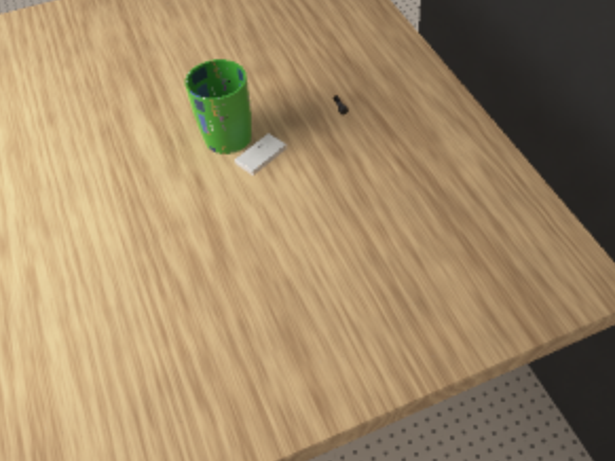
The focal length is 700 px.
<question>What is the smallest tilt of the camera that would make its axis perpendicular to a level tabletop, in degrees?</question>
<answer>~39°</answer>
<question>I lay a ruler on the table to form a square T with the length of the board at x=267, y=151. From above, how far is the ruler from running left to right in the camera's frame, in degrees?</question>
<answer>~47°</answer>
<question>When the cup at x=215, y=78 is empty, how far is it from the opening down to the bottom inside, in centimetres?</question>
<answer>~9.5 cm</answer>
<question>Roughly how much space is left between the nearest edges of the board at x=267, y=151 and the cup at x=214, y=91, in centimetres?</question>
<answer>~1.0 cm</answer>
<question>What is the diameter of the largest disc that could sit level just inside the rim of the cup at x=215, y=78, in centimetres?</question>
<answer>~7.1 cm</answer>
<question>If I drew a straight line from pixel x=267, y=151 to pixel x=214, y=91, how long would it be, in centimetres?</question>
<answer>~10.6 cm</answer>
